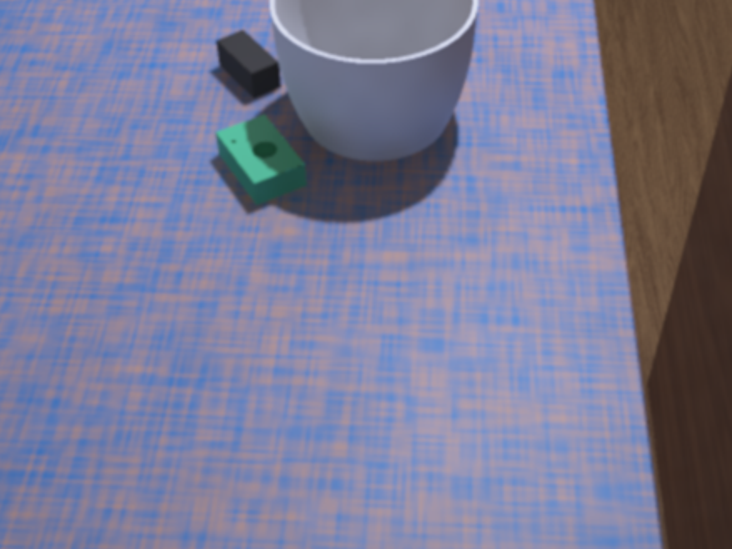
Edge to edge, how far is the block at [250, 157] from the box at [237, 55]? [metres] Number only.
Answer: 0.052
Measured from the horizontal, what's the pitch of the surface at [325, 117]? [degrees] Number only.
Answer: 79
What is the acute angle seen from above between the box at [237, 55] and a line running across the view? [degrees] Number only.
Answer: 55
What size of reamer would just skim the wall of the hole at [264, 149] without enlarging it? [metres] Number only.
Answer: 0.021
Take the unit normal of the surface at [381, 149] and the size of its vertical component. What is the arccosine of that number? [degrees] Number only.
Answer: 71
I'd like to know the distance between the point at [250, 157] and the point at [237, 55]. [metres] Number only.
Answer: 0.133
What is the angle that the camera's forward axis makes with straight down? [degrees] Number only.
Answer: 43
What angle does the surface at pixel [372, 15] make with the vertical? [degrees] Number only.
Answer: 11
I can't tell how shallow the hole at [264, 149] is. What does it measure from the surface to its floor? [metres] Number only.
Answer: 0.013
